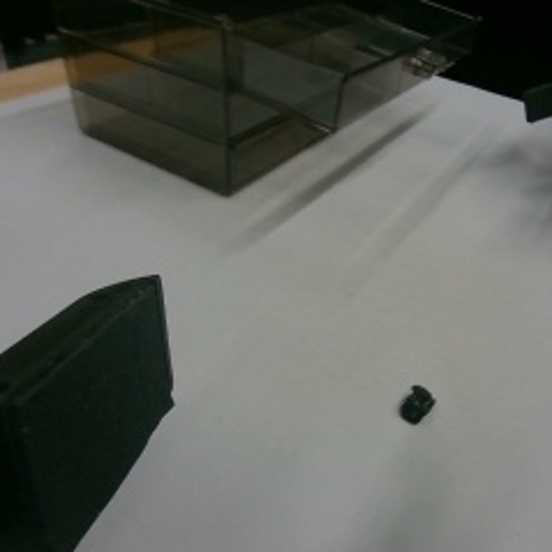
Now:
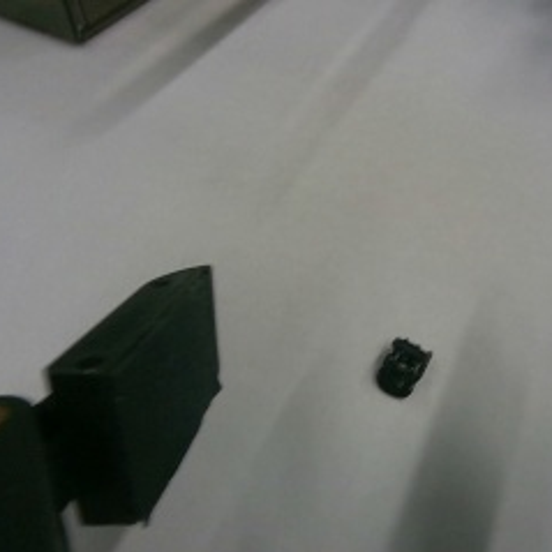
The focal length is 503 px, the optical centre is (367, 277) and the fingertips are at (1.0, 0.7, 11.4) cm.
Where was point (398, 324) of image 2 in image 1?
[418, 378]
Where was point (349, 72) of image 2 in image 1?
[397, 228]
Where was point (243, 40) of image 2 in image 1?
[328, 201]
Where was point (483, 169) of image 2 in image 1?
[482, 296]
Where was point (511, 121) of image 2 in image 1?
[502, 267]
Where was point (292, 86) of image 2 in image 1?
[358, 233]
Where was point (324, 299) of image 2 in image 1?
[371, 360]
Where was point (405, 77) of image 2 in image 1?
[433, 233]
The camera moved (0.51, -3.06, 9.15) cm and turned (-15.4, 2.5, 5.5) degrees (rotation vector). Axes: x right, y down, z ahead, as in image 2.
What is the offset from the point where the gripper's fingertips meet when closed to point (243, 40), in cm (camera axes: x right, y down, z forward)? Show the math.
Same point in image 1: (328, 201)
Lens distortion: small
With the camera's turn undone = (328, 201) rotated by (15.4, -2.5, -5.5) degrees = (287, 58)
Parallax in x = 287 - 243 = 44 px
Pixels from centre = 287 - 367 = -80 px
Depth = (focal length * move right - pixels from centre * move ahead) / parallax = (503 * 0.51 - (-80) * 9.15) / 44 = (256.53 - (-732)) / 44 = 988.53 / 44 = 22.5 cm
Right of the camera = (x - centre x) * depth / focal length = (243 - 367) * 22.5 / 503 = -5.5 cm
Down from the camera = (y - centre y) * depth / focal length = (40 - 277) * 22.5 / 503 = -10.6 cm
Offset = (right, down, depth) - fingertips = (-5.5, -10.6, 22.5) - (1.0, 0.7, 11.4) = (-6.5, -11.3, 11.1) cm
Between the fingers? no
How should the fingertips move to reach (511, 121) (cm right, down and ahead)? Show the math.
Same point in image 1: (502, 267)
Lens distortion: small
With the camera's turn undone = (502, 267) rotated by (15.4, -2.5, -5.5) degrees = (476, 116)
Parallax in x = 476 - 511 = -35 px
Pixels from centre = 476 - 367 = 109 px
Depth = (focal length * move right - pixels from centre * move ahead) / parallax = (503 * 0.51 - 109 * 9.15) / (-35) = (256.53 - 997.35) / (-35) = -740.82 / (-35) = 21.2 cm
Right of the camera = (x - centre x) * depth / focal length = (511 - 367) * 21.2 / 503 = 6.1 cm
Down from the camera = (y - centre y) * depth / focal length = (121 - 277) * 21.2 / 503 = -6.6 cm
Offset = (right, down, depth) - fingertips = (6.1, -6.6, 21.2) - (1.0, 0.7, 11.4) = (5.1, -7.3, 9.8) cm
Between the fingers? no
